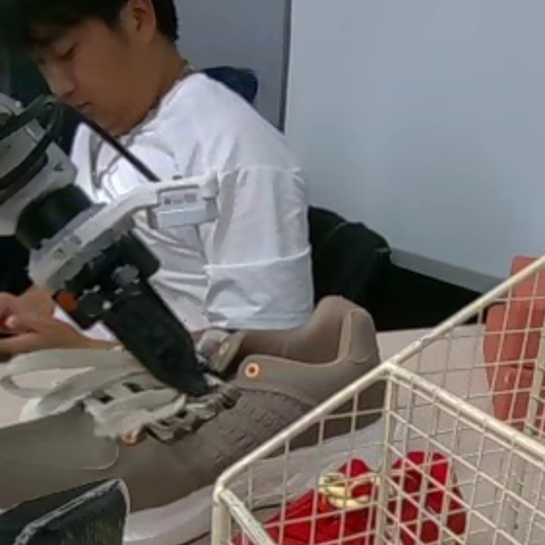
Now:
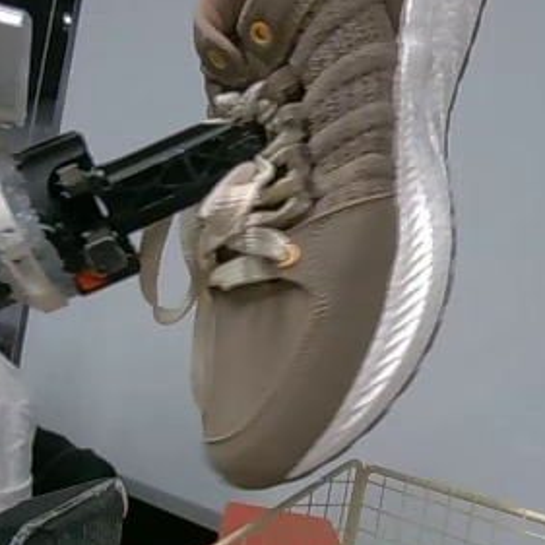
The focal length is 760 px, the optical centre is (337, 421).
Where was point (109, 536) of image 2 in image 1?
on the gripper
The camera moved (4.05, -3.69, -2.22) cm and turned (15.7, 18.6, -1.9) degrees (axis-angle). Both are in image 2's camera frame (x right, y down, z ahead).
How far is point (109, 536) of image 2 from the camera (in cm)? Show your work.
Match in image 1: it moves with the camera, so can't triangulate
Depth ≈ 9.6 cm
